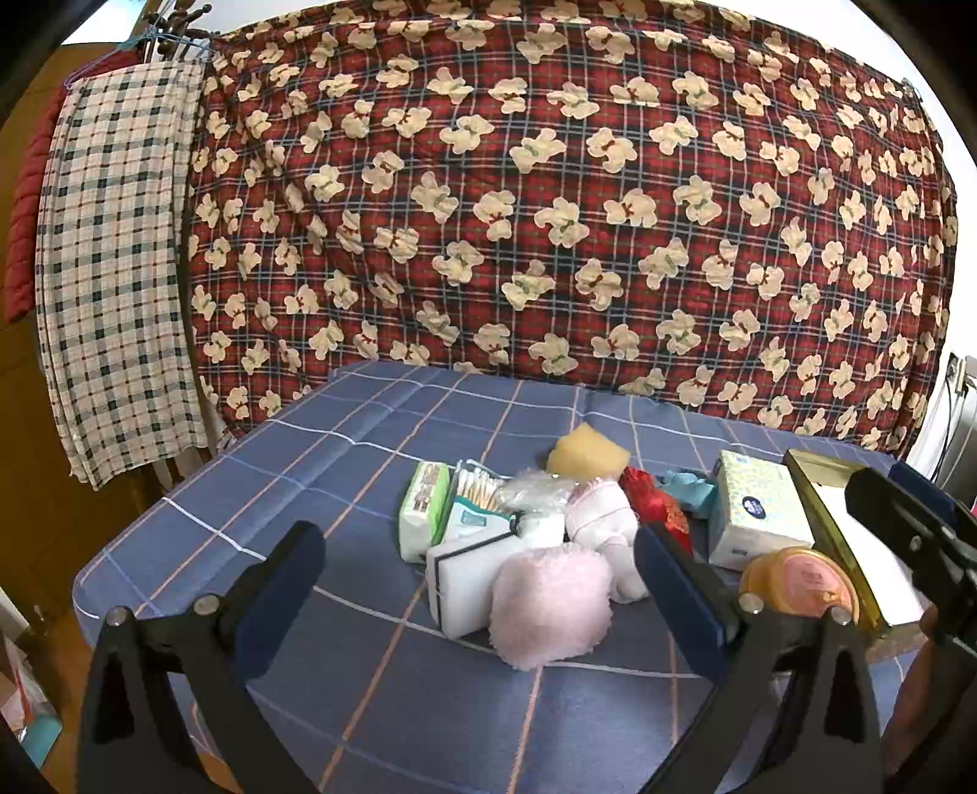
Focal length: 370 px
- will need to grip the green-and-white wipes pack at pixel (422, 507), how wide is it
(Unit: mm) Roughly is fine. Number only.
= 29
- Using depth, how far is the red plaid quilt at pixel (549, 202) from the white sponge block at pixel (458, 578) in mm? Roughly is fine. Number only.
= 483
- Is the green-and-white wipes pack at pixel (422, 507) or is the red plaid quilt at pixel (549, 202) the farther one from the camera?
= red plaid quilt
